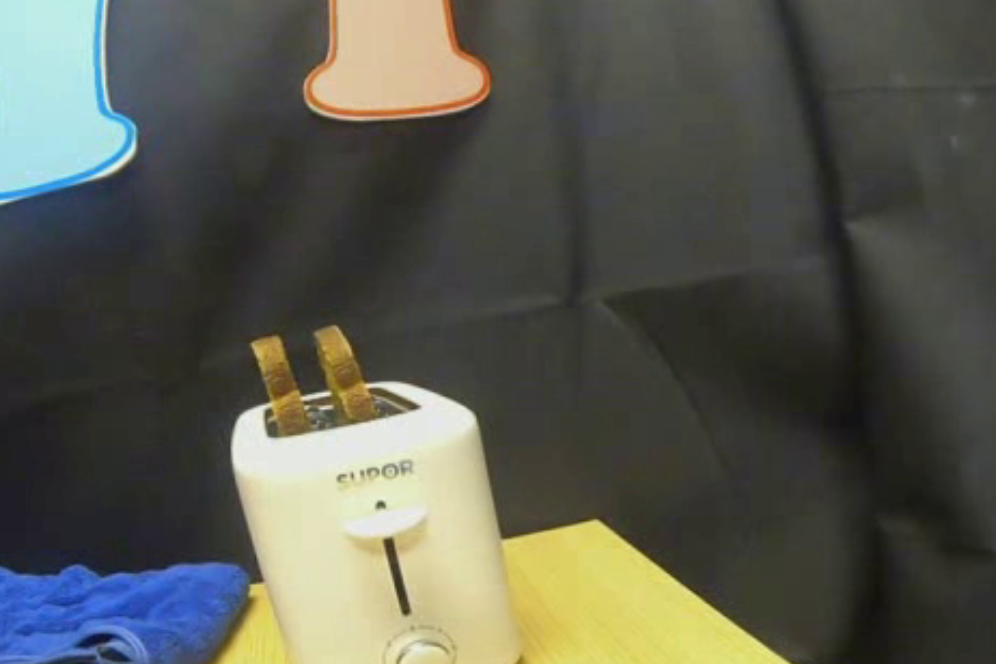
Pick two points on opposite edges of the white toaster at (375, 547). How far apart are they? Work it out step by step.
True size: about 11.9 cm
Opposite edges: (262, 571), (496, 523)
Apparent size = sqrt((496 - 262)^2 + (571 - 523)^2) = 239 px
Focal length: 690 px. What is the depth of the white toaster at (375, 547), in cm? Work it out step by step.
Depth = focal length * true size / apparent size = 690 * 11.9 / 239 = 34.4 cm
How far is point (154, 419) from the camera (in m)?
0.489
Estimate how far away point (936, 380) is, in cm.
42.2
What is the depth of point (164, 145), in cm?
45.1
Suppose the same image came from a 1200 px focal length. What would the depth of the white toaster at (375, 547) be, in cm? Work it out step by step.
Depth = focal length * true size / apparent size = 1200 * 11.9 / 239 = 59.7 cm
